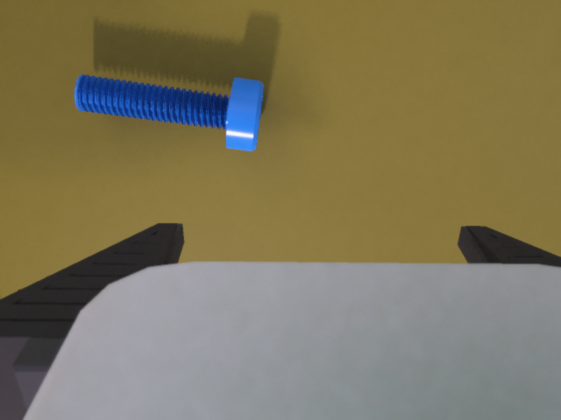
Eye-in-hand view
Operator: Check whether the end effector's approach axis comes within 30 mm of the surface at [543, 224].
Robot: no
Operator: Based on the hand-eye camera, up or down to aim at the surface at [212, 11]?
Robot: up
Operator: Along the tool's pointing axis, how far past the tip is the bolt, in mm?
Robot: 33 mm
